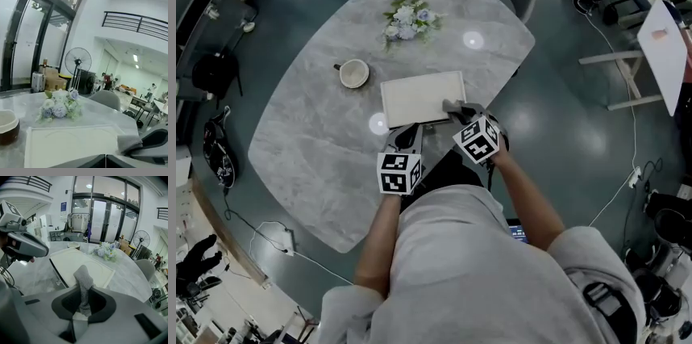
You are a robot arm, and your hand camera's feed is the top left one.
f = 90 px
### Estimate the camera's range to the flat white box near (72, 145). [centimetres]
I'd estimate 17.3 centimetres.

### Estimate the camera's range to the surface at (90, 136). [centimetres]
I'd estimate 21.0 centimetres.

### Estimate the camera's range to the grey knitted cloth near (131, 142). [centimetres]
I'd estimate 14.4 centimetres.

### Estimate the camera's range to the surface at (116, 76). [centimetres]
I'd estimate 552.0 centimetres.

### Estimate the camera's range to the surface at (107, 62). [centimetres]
I'd estimate 538.2 centimetres.

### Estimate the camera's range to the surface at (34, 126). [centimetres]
I'd estimate 30.5 centimetres.

